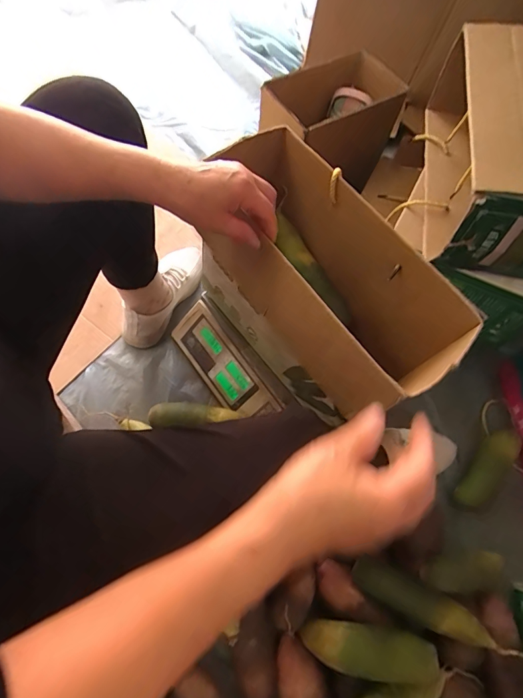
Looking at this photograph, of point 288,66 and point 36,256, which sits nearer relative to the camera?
point 36,256

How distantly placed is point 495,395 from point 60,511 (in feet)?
2.65

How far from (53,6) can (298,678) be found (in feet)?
6.24

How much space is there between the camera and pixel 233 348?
698mm

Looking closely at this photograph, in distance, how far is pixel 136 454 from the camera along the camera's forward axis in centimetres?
35.4

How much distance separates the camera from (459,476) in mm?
732

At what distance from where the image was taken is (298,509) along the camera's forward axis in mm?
230

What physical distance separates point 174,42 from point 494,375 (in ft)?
4.55

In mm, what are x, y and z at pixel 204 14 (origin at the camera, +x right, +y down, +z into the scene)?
(-187, -1098, 1267)

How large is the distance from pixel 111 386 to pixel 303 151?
52.2cm

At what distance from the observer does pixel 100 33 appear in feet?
4.26

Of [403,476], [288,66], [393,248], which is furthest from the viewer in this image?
[288,66]

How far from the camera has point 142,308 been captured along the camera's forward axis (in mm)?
682

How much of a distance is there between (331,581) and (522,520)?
0.42m

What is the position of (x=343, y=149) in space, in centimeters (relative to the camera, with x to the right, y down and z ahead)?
(19.8, -48.0, 92.8)

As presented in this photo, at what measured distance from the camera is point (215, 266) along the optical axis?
609 millimetres

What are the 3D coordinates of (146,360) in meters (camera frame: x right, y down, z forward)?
(-0.224, 0.023, 0.750)

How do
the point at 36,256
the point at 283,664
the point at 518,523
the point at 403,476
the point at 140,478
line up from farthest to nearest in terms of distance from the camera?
1. the point at 518,523
2. the point at 36,256
3. the point at 283,664
4. the point at 140,478
5. the point at 403,476

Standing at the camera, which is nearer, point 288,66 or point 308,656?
point 308,656

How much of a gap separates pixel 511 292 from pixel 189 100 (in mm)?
1148

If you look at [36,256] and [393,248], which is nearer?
[393,248]

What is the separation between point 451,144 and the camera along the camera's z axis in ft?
2.15

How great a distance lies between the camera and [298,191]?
560 mm
